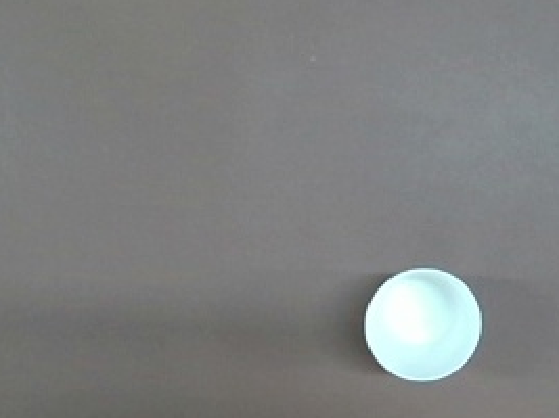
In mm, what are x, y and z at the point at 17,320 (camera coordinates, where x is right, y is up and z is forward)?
(-202, -89, 649)

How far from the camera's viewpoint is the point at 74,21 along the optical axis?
2.112 ft

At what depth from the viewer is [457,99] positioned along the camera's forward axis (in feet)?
1.981

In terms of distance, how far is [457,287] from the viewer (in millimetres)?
562

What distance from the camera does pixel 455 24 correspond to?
1.984 feet

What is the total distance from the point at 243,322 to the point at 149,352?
7.8 cm

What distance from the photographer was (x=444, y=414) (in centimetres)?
60.3

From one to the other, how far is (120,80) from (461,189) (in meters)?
0.267

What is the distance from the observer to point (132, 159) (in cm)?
63.7

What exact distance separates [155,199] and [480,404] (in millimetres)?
293

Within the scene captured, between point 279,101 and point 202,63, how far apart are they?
0.209 ft

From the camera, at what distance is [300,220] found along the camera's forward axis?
24.40 inches

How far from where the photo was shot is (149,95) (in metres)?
0.635

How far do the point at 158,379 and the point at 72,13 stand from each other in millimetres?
281

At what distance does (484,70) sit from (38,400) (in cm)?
42.6

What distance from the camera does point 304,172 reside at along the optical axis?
62.0 cm

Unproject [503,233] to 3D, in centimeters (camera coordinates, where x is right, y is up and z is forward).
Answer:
(16.8, -1.8, 59.9)

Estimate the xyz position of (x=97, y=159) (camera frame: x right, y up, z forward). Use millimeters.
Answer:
(-135, 35, 641)
